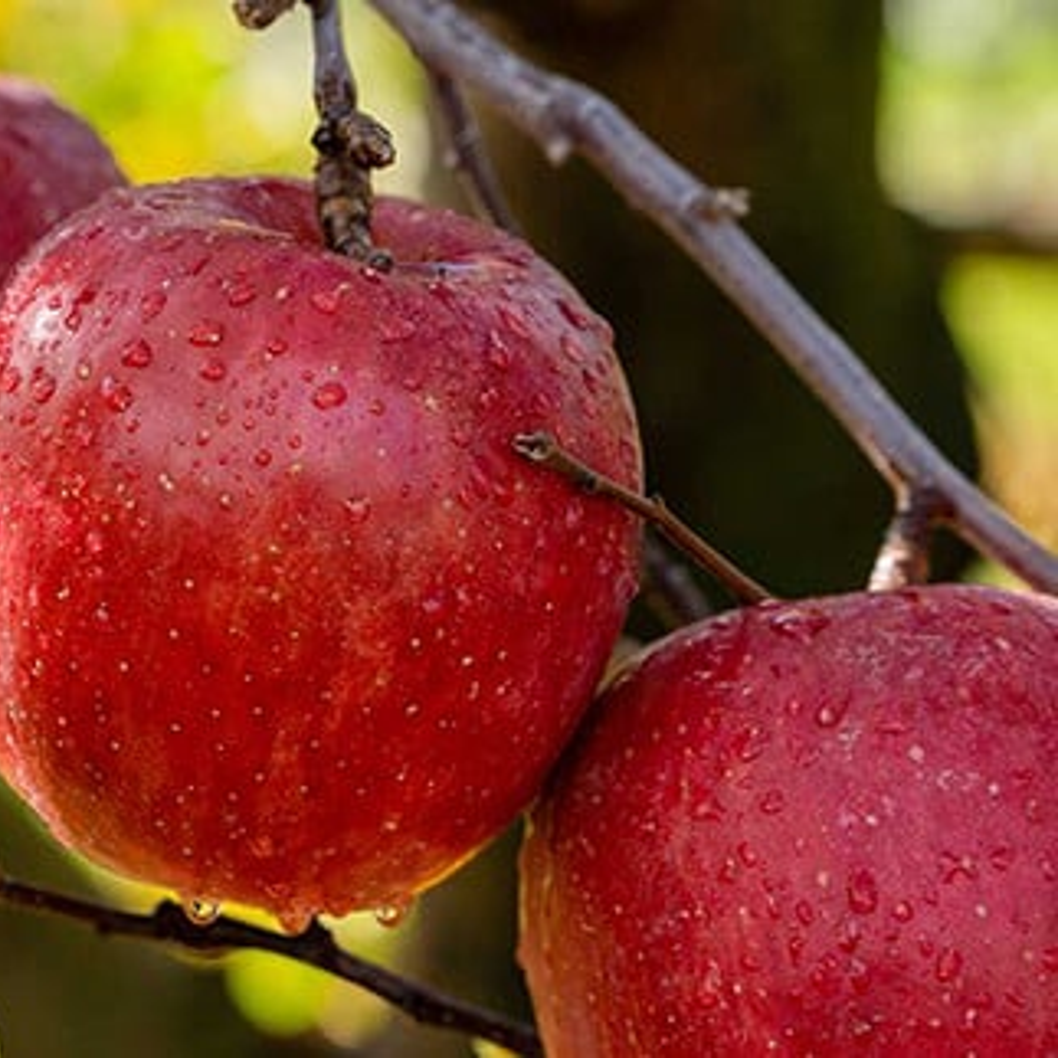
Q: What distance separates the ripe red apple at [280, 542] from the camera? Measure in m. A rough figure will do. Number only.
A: 0.49
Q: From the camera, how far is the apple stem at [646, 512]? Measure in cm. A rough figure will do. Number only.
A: 51
